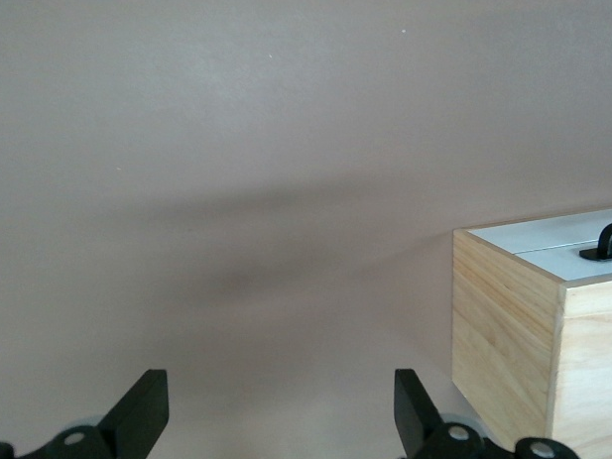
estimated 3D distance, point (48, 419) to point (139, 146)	40.3 cm
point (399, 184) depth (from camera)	50.9 cm
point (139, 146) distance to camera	45.0 cm
